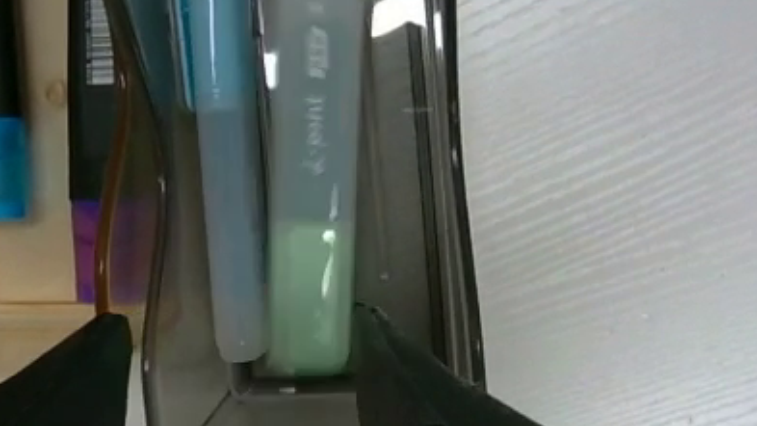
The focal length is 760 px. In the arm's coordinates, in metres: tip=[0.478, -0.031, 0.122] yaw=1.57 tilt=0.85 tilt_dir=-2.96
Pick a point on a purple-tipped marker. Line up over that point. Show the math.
Purple-tipped marker: at (95, 106)
Where the gripper would land: (303, 282)
Offset right in the image ≈ -0.060 m
Offset up in the image ≈ 0.052 m
Image right, in the arm's axes = (cos(yaw), sin(yaw)) = (cos(1.57), sin(1.57)) = (0.001, 1.000)
Image up, in the arm's axes = (-sin(yaw), cos(yaw)) = (-1.000, 0.001)
Move = offset right × image right + offset up × image up = -0.060 × (0.001, 1.000) + 0.052 × (-1.000, 0.001) = (-0.052, -0.060) m
Goal = tip + move = (0.478, -0.031) + (-0.052, -0.060) = (0.426, -0.091) m
Length of the move = √((-0.052)² + (-0.060)²) = 0.079 m
Lined up to begin with (within 0.02 m)? 0.079 ≥ 0.02, so no
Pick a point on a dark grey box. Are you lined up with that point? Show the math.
Dark grey box: at (447, 145)
Where the gripper would land: (303, 282)
Offset right in the image ≈ 0.041 m
Offset up in the image ≈ 0.037 m
Image right, in the arm's axes = (cos(yaw), sin(yaw)) = (cos(1.57), sin(1.57)) = (0.001, 1.000)
Image up, in the arm's axes = (-sin(yaw), cos(yaw)) = (-1.000, 0.001)
Move = offset right × image right + offset up × image up = 0.041 × (0.001, 1.000) + 0.037 × (-1.000, 0.001) = (-0.037, 0.041) m
Goal = tip + move = (0.478, -0.031) + (-0.037, 0.041) = (0.441, 0.010) m
Length of the move = √((-0.037)² + 0.041²) = 0.055 m
Lined up (within 0.02 m)? 0.055 ≥ 0.02, so no
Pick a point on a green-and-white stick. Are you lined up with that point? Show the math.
Green-and-white stick: at (307, 164)
Where the gripper would land: (303, 282)
Offset right in the image ≈ 0.000 m
Offset up in the image ≈ 0.035 m
Image right, in the arm's axes = (cos(yaw), sin(yaw)) = (cos(1.57), sin(1.57)) = (0.001, 1.000)
Image up, in the arm's axes = (-sin(yaw), cos(yaw)) = (-1.000, 0.001)
Move = offset right × image right + offset up × image up = 0.000 × (0.001, 1.000) + 0.035 × (-1.000, 0.001) = (-0.035, 0.000) m
Goal = tip + move = (0.478, -0.031) + (-0.035, 0.000) = (0.443, -0.031) m
Length of the move = √((-0.035)² + 0.000²) = 0.035 m
Lined up (within 0.02 m)? 0.035 ≥ 0.02, so no
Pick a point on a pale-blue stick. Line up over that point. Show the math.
Pale-blue stick: at (222, 145)
Where the gripper would land: (303, 282)
Offset right in the image ≈ -0.021 m
Offset up in the image ≈ 0.040 m
Image right, in the arm's axes = (cos(yaw), sin(yaw)) = (cos(1.57), sin(1.57)) = (0.001, 1.000)
Image up, in the arm's axes = (-sin(yaw), cos(yaw)) = (-1.000, 0.001)
Move = offset right × image right + offset up × image up = -0.021 × (0.001, 1.000) + 0.040 × (-1.000, 0.001) = (-0.040, -0.021) m
Goal = tip + move = (0.478, -0.031) + (-0.040, -0.021) = (0.438, -0.052) m
Length of the move = √((-0.040)² + (-0.021)²) = 0.045 m
Lined up to begin with (within 0.02 m)? 0.045 ≥ 0.02, so no
